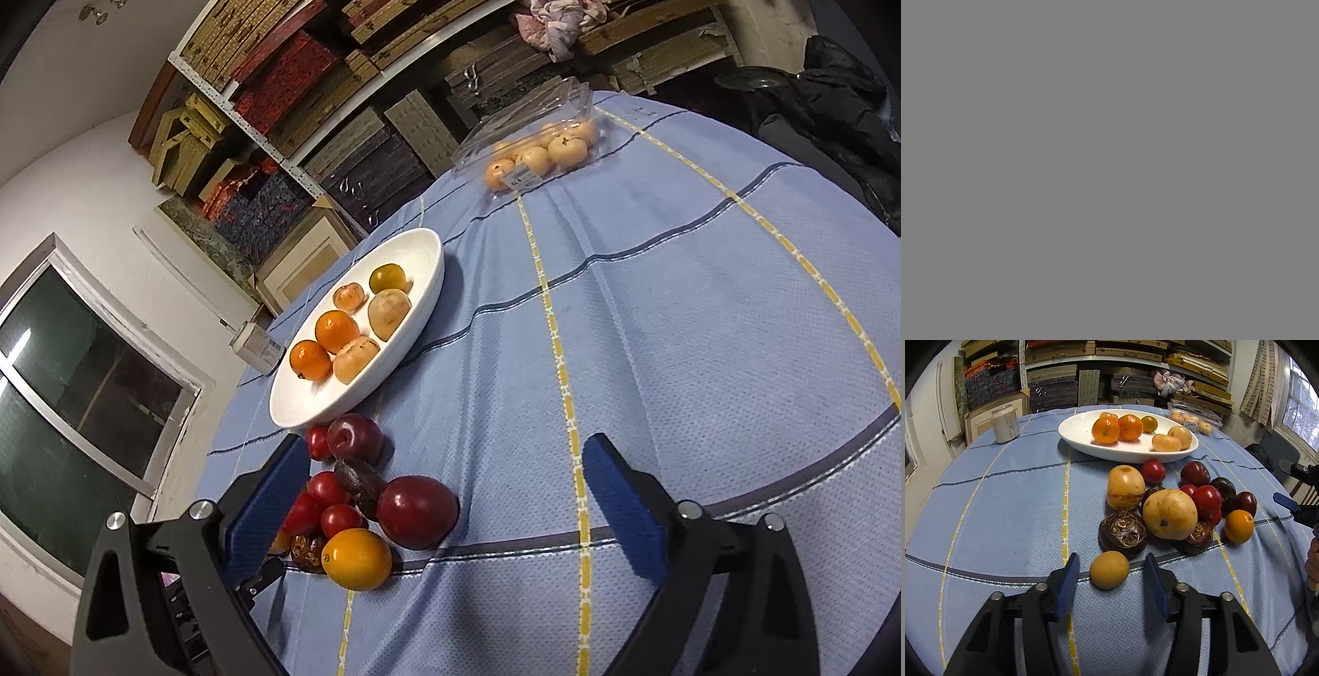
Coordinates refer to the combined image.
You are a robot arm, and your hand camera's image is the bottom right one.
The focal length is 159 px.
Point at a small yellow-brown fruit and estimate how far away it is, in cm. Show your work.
Pixel: (1109, 569)
Edges: (1099, 554), (1119, 585)
Size in the image = sqrt((1119 - 1099)**2 + (585 - 554)**2) = 37 px
Real size ~ 2.6 cm
Distance = focal length * real size / size in the image = 159 * 2.6 / 37 = 11.2 cm
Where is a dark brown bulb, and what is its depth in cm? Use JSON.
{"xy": [1123, 533], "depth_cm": 12.1}
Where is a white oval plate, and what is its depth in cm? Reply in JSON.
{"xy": [1081, 435], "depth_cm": 27.2}
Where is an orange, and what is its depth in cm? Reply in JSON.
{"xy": [1239, 526], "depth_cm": 12.2}
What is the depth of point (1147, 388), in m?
0.985
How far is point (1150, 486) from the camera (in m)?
0.193
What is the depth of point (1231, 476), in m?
0.240
